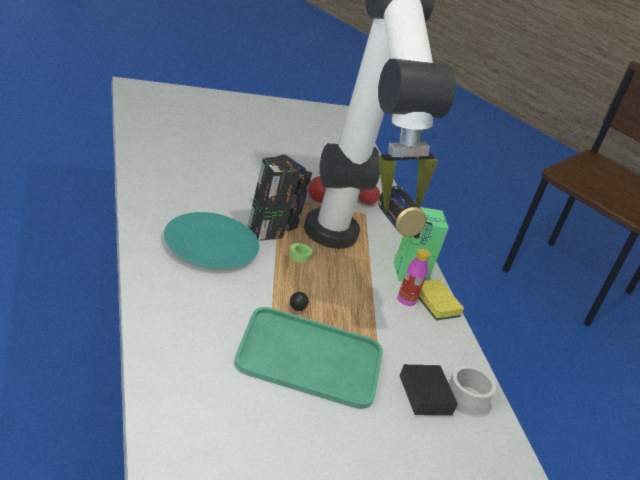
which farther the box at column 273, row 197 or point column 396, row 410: The box at column 273, row 197.
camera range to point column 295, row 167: 2.02 m.
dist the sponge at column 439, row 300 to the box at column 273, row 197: 0.46 m.
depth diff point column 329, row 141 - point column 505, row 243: -1.01 m.
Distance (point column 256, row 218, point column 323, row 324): 0.36 m.
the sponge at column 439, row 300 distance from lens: 2.01 m.
